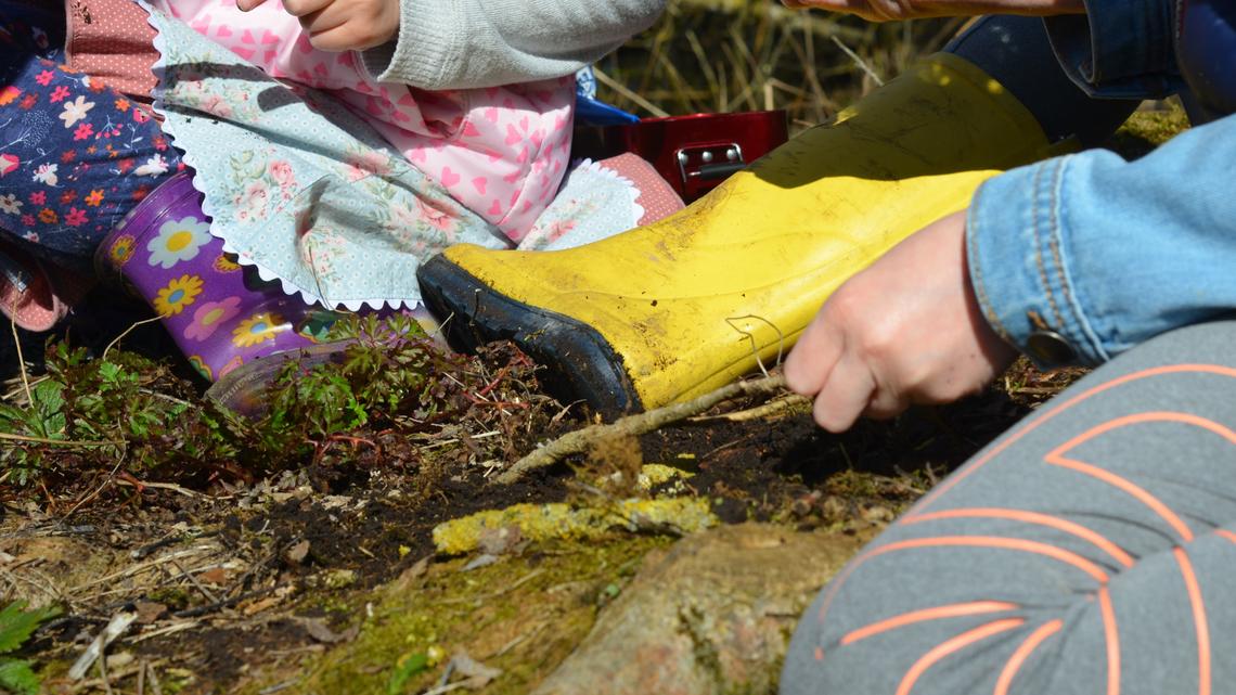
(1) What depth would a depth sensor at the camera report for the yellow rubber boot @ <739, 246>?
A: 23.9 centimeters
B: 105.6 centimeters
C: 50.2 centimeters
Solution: B
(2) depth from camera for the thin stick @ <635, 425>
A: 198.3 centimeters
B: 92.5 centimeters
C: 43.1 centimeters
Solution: B
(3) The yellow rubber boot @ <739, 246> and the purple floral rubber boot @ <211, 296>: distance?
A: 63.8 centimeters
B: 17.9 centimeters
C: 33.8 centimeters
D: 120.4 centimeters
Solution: C
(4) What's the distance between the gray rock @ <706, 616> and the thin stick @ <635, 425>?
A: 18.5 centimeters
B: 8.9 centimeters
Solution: A
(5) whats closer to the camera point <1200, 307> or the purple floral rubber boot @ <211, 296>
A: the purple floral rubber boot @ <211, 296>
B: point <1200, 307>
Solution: B
